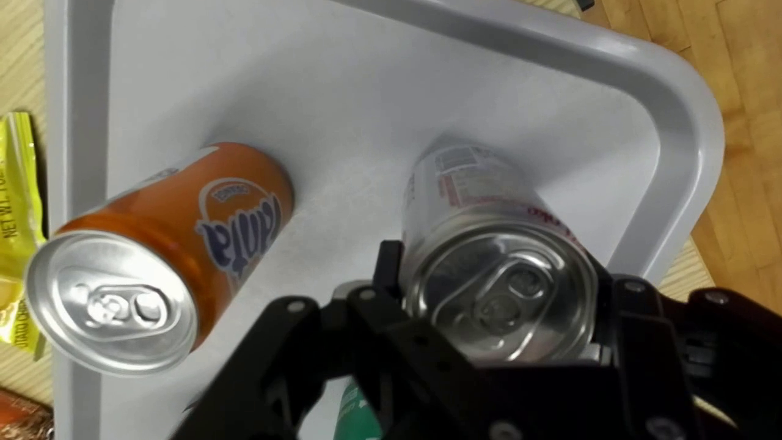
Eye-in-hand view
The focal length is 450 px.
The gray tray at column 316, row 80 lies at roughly 210 millimetres from the camera.
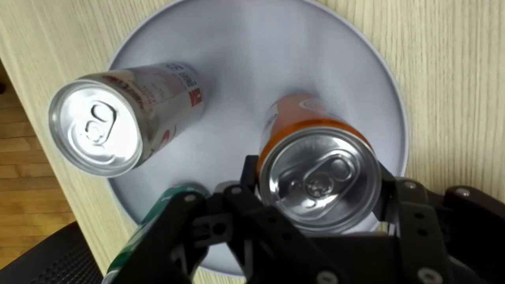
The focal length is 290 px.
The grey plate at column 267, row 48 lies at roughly 227 millimetres from the camera.
